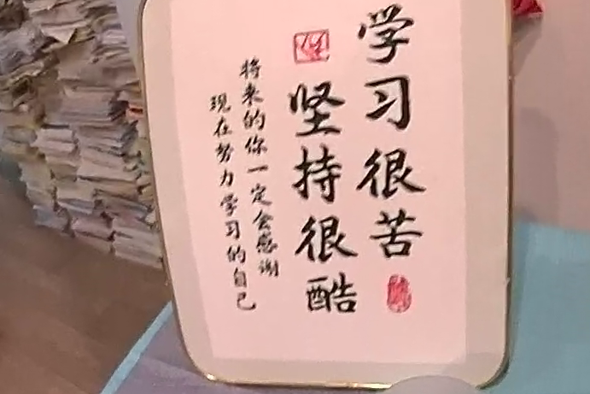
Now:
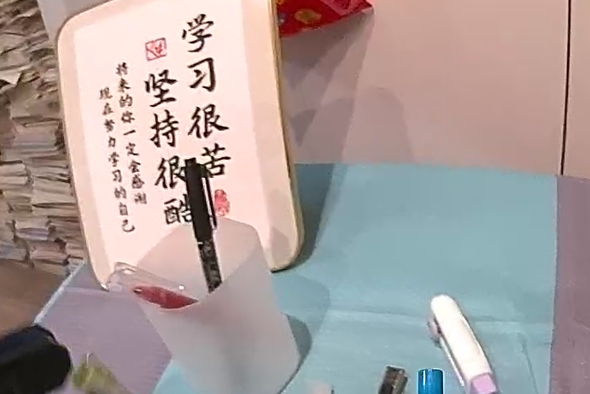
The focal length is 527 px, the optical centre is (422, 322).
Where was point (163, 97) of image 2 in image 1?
[319, 123]
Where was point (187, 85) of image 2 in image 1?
[362, 112]
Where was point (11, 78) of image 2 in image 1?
[62, 35]
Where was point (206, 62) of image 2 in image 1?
[396, 82]
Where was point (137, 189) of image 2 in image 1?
[265, 253]
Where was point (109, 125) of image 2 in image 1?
[224, 152]
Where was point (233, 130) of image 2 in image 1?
[431, 192]
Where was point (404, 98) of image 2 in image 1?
[560, 127]
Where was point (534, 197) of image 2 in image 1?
out of view
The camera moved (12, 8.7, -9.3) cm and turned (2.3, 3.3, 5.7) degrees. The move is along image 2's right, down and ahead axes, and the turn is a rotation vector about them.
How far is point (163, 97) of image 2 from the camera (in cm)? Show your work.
Same point in image 1: (319, 123)
Lens distortion: too large to triangulate
Depth ≈ 33.0 cm
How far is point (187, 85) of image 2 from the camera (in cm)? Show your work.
Same point in image 1: (362, 112)
Lens distortion: too large to triangulate
Depth ≈ 32.8 cm
